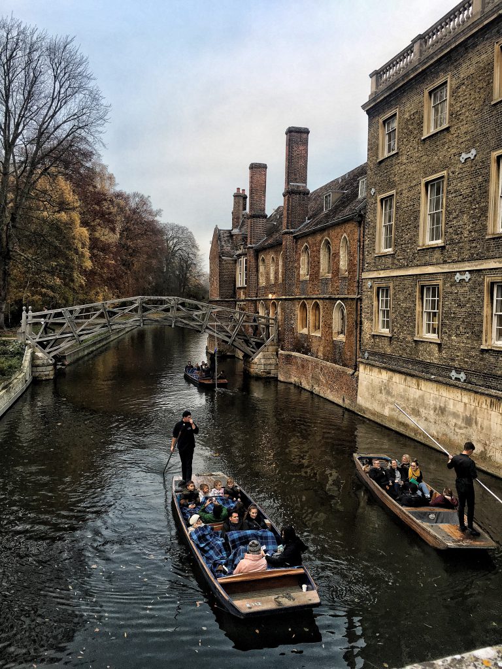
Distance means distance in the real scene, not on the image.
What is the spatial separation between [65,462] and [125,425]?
4182 millimetres

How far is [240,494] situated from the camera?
35.3 ft

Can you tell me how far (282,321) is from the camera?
93.2 ft

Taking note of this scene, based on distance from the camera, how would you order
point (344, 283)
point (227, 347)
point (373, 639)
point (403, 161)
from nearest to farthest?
point (373, 639), point (403, 161), point (344, 283), point (227, 347)

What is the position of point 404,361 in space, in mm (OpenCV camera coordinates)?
(4887, 865, 16531)

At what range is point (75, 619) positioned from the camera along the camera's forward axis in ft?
24.9

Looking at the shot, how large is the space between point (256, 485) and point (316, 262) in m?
14.1

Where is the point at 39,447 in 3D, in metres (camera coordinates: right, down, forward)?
(-6.52, 3.48, 15.99)

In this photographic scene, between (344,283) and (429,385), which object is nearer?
(429,385)

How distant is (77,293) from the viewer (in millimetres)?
36594

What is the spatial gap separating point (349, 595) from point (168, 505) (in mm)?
4995

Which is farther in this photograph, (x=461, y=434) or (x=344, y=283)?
(x=344, y=283)

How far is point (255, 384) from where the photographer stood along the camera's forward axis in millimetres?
27219

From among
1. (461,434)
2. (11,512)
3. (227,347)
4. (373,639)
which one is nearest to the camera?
(373,639)

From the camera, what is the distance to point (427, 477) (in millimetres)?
13102

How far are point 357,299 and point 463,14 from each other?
9.87 meters

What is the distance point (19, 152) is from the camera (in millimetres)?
31719

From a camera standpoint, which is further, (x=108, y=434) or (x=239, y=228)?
(x=239, y=228)

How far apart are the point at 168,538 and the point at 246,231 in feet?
101

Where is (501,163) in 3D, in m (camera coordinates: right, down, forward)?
(5.97, -4.09, 12.35)

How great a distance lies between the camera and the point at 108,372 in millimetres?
31000

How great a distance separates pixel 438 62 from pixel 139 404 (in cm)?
1647

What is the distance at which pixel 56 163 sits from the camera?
103 ft
